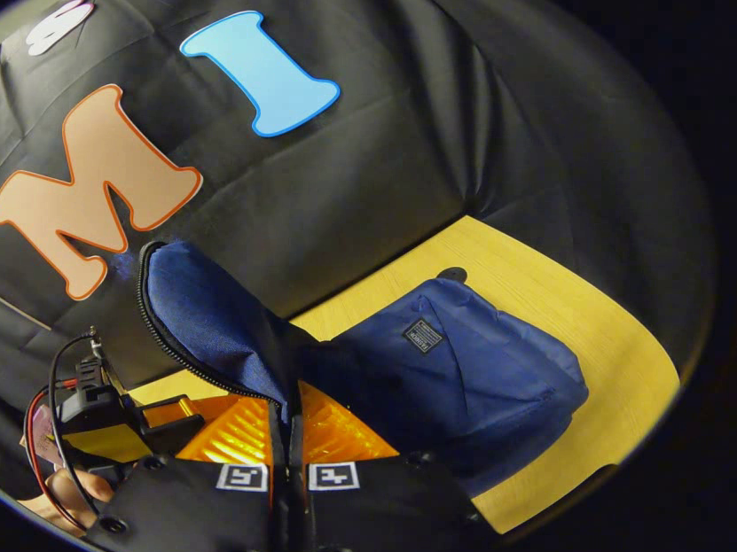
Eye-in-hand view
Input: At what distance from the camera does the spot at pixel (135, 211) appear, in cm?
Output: 31.8
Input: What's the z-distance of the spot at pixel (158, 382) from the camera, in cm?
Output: 53.2
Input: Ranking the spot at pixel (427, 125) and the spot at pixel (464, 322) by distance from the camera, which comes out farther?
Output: spot at pixel (427, 125)
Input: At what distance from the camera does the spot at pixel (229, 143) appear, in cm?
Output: 33.6
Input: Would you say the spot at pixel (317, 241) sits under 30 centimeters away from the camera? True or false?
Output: false
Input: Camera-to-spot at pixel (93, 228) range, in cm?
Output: 28.9
